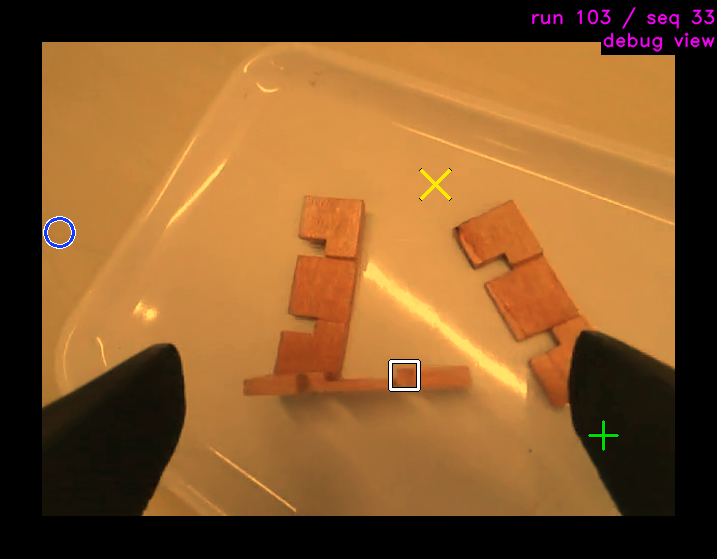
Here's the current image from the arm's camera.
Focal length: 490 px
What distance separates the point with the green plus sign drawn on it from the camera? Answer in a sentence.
The distance between the lens and the point with the green plus sign drawn on it is 107 mm.
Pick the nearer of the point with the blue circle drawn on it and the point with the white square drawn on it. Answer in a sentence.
Looking at the point with the blue circle drawn on it and the point with the white square drawn on it, what sits nearer the lens is the point with the white square drawn on it.
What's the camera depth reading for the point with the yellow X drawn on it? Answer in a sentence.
From where the picture was taken, the point with the yellow X drawn on it is about 210 mm away.
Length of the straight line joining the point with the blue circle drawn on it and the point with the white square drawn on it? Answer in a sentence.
distance from the point with the blue circle drawn on it to the point with the white square drawn on it is roughly 187 mm
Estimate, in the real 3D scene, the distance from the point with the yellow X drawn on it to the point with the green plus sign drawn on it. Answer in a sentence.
The segment joining the point with the yellow X drawn on it and the point with the green plus sign drawn on it has a length of 127 mm.
